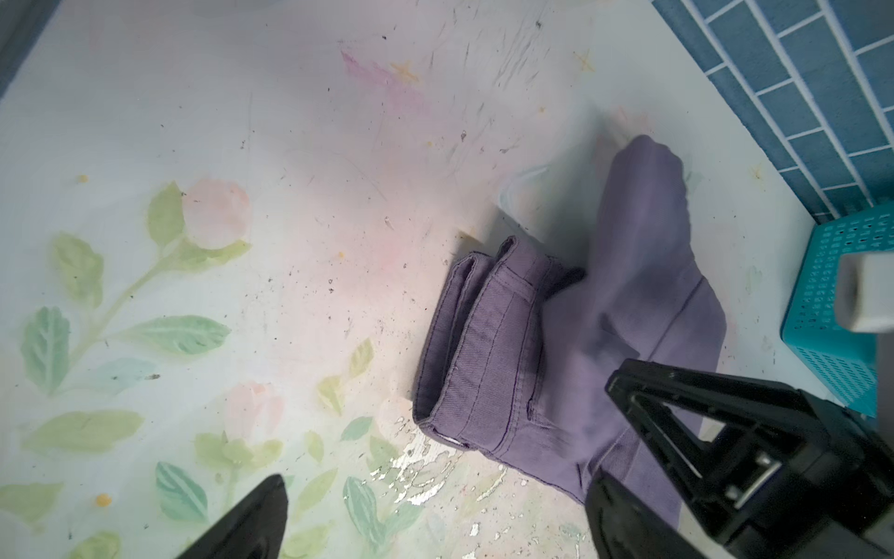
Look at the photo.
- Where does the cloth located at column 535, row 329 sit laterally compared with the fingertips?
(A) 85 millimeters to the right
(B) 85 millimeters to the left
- A
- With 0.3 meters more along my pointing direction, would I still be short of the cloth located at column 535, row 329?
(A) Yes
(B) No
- B
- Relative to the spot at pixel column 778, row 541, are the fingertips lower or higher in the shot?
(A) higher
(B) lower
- A
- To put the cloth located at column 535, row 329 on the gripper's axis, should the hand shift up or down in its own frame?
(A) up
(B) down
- B
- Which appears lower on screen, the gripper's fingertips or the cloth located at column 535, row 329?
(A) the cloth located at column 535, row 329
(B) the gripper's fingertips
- B
